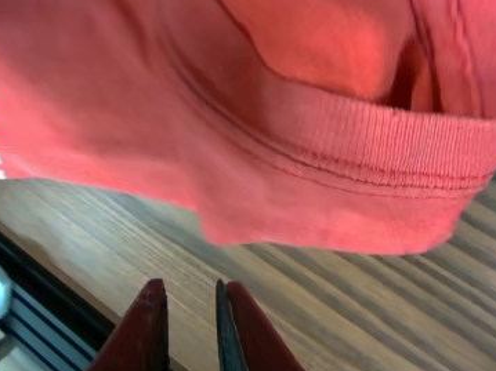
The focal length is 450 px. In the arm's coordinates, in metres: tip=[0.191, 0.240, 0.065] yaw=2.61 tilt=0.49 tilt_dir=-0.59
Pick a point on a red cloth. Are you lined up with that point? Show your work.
Red cloth: at (248, 54)
Going straight down, the gripper lands at: (261, 218)
Error right in the image: about -0.007 m
Error up in the image: about 0.044 m
Image right, in the arm's axes = (cos(yaw), sin(yaw)) = (cos(2.61), sin(2.61)) = (-0.862, 0.507)
Image up, in the arm's axes = (-sin(yaw), cos(yaw)) = (-0.507, -0.862)
Move = error right * image right + error up * image up = -0.007 * (-0.862, 0.507) + 0.044 * (-0.507, -0.862) = (-0.016, -0.041) m
Target = tip + move = (0.191, 0.240) + (-0.016, -0.041) = (0.175, 0.199) m
Distance to move = sqrt((-0.016)^2 + (-0.041)^2) = 0.044 m
Lined up (within 0.02 m)? 0.044 >= 0.02, so no
